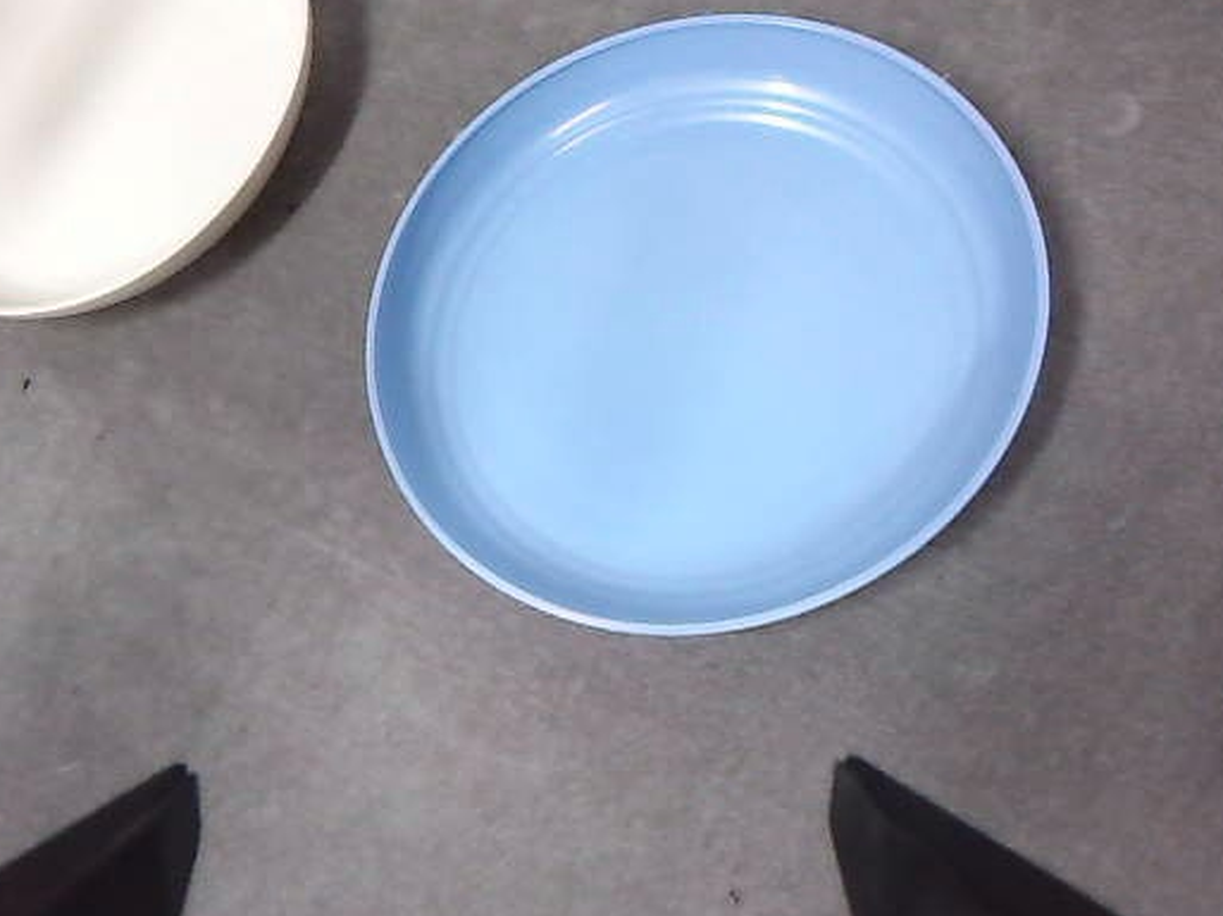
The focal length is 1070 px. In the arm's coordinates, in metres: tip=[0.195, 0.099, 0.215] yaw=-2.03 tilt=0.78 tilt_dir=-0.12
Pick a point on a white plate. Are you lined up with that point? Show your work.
White plate: pixel (87, 134)
Where the gripper would land, going straight down: (734, 878)
Gap right in the image ≈ -0.225 m
Gap up in the image ≈ 0.274 m
Image right, in the arm's axes = (cos(yaw), sin(yaw)) = (cos(-2.03), sin(-2.03)) = (-0.443, -0.896)
Image up, in the arm's axes = (-sin(yaw), cos(yaw)) = (0.896, -0.443)
Move = gap right × image right + gap up × image up = -0.225 × (-0.443, -0.896) + 0.274 × (0.896, -0.443) = (0.345, 0.080) m
Goal = tip + move = (0.195, 0.099) + (0.345, 0.080) = (0.540, 0.179) m
Distance to move = √(0.345² + 0.080²) = 0.354 m
Lined up (within 0.02 m)? 0.354 ≥ 0.02, so no
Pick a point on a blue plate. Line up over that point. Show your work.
Blue plate: pixel (714, 316)
Where the gripper would land, going straight down: (734, 878)
Gap right in the image ≈ 0.007 m
Gap up in the image ≈ 0.167 m
Image right, in the arm's axes = (cos(yaw), sin(yaw)) = (cos(-2.03), sin(-2.03)) = (-0.443, -0.896)
Image up, in the arm's axes = (-sin(yaw), cos(yaw)) = (0.896, -0.443)
Move = gap right × image right + gap up × image up = 0.007 × (-0.443, -0.896) + 0.167 × (0.896, -0.443) = (0.147, -0.080) m
Goal = tip + move = (0.195, 0.099) + (0.147, -0.080) = (0.342, 0.019) m
Distance to move = √(0.147² + (-0.080)²) = 0.167 m
Already lined up (within 0.02 m)? 0.167 ≥ 0.02, so no
